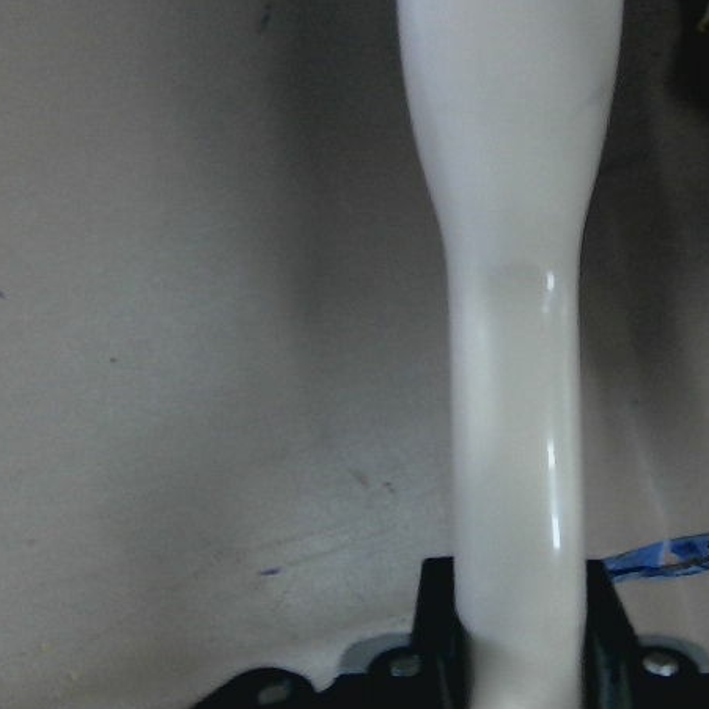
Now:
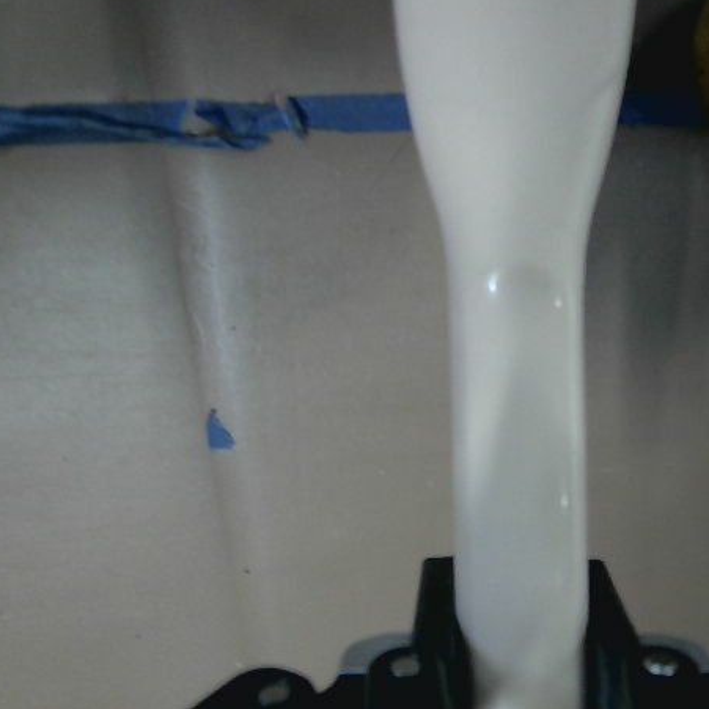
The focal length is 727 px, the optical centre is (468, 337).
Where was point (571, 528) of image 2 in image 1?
moved
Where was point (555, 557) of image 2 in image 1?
moved
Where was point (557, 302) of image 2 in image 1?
moved
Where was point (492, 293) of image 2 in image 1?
moved
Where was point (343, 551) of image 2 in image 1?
out of view
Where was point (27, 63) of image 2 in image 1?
hidden
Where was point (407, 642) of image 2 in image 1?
on the gripper
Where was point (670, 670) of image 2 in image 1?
on the gripper
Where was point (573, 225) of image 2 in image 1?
moved
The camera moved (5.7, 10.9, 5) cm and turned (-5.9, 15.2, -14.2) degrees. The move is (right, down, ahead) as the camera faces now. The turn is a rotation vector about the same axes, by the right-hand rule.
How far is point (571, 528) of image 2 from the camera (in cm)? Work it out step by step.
In image 1: it moved, so can't triangulate
Depth ≈ 12.8 cm
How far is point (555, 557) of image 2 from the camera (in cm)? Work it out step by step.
In image 1: it moved, so can't triangulate
Depth ≈ 12.7 cm
